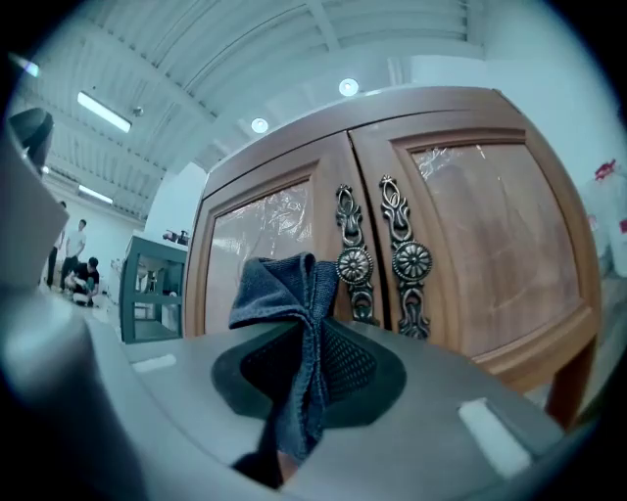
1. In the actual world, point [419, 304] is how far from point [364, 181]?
11.1 centimetres
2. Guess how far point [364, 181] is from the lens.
12.5 centimetres
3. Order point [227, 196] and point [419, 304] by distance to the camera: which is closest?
Point [419, 304]
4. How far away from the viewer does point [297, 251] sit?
14.3 centimetres
